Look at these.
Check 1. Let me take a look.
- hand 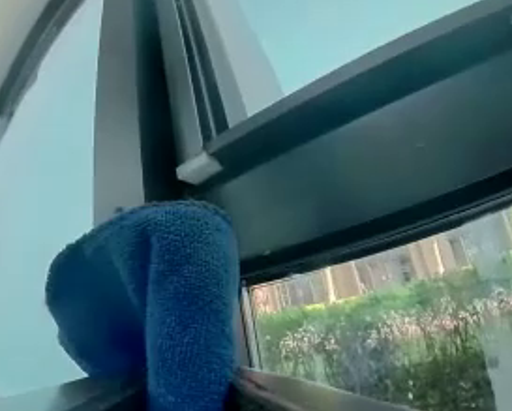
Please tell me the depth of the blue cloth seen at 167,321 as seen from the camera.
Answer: 8.4 cm
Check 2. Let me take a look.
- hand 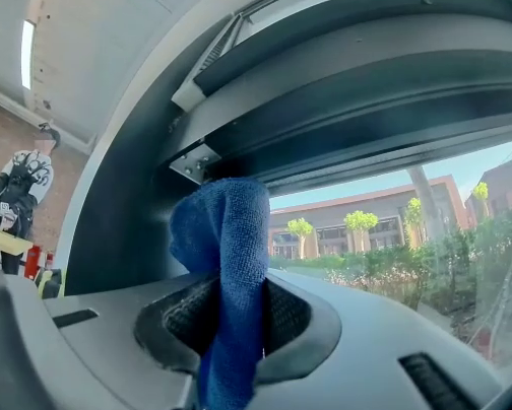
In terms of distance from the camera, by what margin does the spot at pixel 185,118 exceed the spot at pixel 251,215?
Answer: 4.2 cm
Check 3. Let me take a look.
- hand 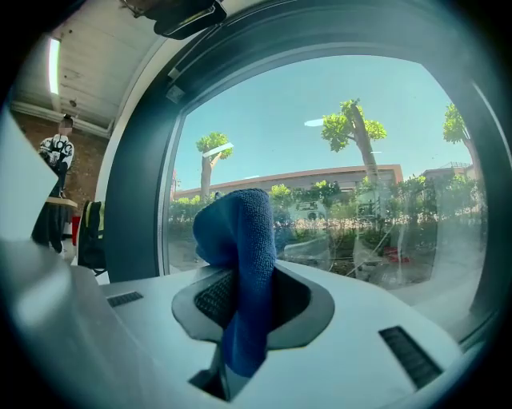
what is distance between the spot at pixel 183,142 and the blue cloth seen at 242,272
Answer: 34.6 cm
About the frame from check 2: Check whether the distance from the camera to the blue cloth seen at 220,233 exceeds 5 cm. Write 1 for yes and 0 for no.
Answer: 1
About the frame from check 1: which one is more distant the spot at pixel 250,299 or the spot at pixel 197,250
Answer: the spot at pixel 250,299
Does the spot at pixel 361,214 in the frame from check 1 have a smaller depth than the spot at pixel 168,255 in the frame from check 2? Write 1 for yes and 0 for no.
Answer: 0
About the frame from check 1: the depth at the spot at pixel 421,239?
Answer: 24.1 cm
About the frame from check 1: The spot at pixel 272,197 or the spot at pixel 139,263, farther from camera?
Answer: the spot at pixel 272,197
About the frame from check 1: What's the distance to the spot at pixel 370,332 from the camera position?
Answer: 25.1 cm
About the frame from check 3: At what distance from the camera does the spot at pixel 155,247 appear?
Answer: 22.1 cm
